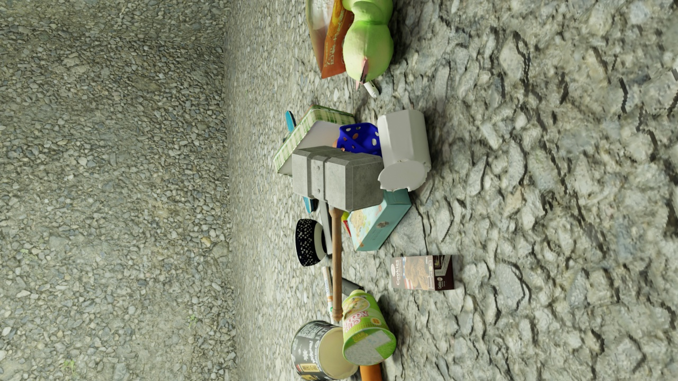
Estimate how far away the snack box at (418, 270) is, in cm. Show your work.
Edges: (390, 274), (452, 272)
True span parallel to the image plane ≈ 9.8 cm
Span in pixels = √((452 - 390)² + (274 - 272)²) = 62 px
Focal length ≈ 490 px
Distance = focal length × true span / span in pixels = 490 × 9.8 / 62 = 77.5 cm
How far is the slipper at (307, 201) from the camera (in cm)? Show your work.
Edges: (287, 110), (311, 212)
True span parallel to the image plane ≈ 29.0 cm
Span in pixels = √((311 - 287)² + (212 - 110)²) = 105 px
Distance = focal length × true span / span in pixels = 490 × 29.0 / 105 = 135.3 cm
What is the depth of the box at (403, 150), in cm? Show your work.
Edges: (407, 109), (408, 191)
True span parallel to the image plane ≈ 12.6 cm
Span in pixels = √((408 - 407)² + (191 - 109)²) = 82 px
Distance = focal length × true span / span in pixels = 490 × 12.6 / 82 = 75.3 cm
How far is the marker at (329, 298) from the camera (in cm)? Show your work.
Edges: (325, 266), (334, 323)
True span parallel to the image plane ≈ 14.3 cm
Span in pixels = √((334 - 325)² + (323 - 266)²) = 58 px
Distance = focal length × true span / span in pixels = 490 × 14.3 / 58 = 120.8 cm
